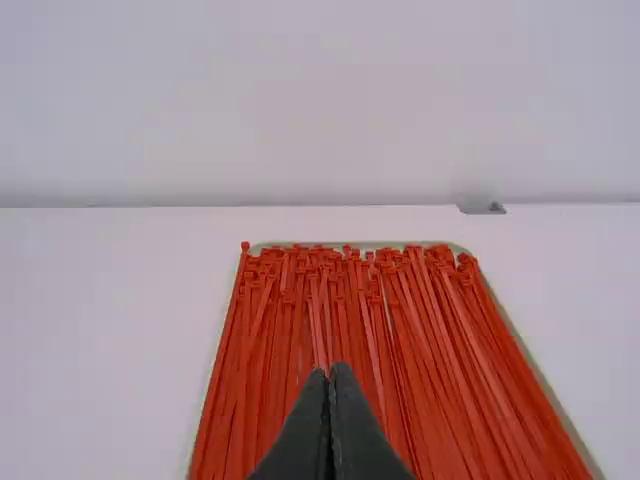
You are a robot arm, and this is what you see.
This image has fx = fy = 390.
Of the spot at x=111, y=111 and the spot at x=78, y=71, the spot at x=111, y=111 is lower.
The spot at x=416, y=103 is 0.137 meters above the table.
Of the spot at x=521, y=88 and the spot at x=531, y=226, the spot at x=531, y=226 is lower.
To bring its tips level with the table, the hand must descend 0.176 meters.
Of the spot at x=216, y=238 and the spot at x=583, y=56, the spot at x=583, y=56 is higher.
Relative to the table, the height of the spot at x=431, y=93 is 0.150 meters.
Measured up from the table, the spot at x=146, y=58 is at 0.190 meters.
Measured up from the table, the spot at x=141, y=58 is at 0.190 meters.
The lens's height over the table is 0.255 meters.
